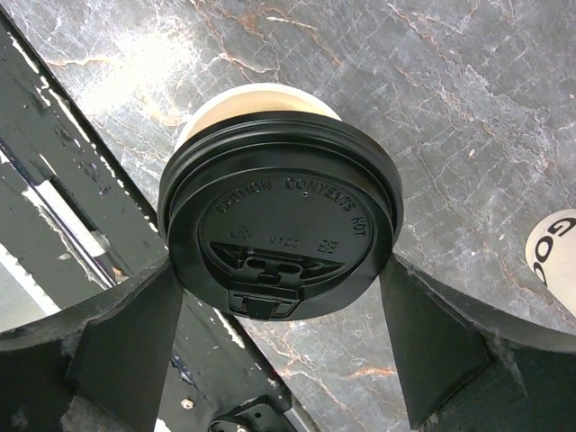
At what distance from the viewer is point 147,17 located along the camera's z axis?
0.851 feet

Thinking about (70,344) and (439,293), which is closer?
(70,344)

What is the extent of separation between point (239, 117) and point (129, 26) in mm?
202

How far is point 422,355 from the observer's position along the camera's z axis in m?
0.102

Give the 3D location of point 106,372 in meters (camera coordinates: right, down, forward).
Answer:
(-0.039, 0.034, 0.083)

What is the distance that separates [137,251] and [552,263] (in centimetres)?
30.6

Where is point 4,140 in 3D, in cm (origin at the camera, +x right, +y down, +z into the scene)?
(-21.0, -5.6, 28.6)

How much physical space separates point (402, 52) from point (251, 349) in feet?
0.866

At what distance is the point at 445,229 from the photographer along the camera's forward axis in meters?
0.301

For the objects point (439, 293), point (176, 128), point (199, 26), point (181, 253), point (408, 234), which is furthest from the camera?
point (408, 234)

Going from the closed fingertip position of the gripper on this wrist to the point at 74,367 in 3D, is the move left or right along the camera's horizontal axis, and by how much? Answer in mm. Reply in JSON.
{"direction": "left", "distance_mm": 37}

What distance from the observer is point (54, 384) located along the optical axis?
0.065m

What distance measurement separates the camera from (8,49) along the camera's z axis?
10.51 inches

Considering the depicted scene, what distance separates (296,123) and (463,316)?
0.214 ft

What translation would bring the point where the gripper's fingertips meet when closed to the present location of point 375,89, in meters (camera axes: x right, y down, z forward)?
(0.063, -0.105, 0.121)

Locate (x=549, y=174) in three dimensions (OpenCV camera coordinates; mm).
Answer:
(193, -31, 286)

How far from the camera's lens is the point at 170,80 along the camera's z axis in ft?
0.891

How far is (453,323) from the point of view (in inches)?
3.31

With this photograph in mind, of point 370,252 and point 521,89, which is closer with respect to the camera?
point 370,252

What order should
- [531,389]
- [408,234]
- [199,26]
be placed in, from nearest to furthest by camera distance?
[531,389] → [199,26] → [408,234]

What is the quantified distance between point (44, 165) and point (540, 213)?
0.378m

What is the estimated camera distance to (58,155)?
0.948 ft

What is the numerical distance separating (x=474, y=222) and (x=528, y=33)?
134 mm

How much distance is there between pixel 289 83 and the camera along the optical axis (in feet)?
0.888

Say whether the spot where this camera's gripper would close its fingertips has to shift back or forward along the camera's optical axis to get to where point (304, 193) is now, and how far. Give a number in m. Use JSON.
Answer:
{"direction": "back", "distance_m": 0.035}

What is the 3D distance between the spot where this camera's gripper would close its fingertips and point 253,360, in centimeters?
22.4

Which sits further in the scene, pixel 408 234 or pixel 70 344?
pixel 408 234
